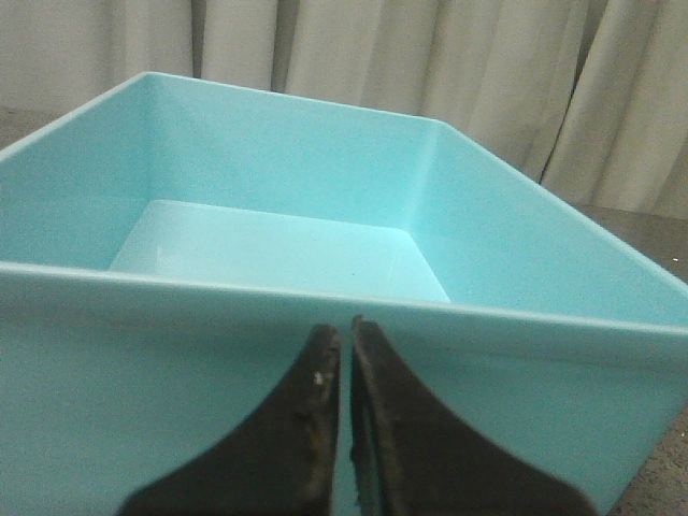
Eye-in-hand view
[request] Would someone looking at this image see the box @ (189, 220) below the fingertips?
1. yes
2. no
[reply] 2. no
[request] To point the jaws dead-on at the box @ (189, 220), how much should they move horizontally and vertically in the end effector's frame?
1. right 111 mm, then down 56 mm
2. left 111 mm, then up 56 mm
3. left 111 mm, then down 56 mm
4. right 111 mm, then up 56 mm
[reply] 3. left 111 mm, then down 56 mm
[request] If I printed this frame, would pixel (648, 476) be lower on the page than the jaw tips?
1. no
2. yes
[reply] 2. yes
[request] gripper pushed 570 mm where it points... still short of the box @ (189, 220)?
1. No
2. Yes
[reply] 1. No
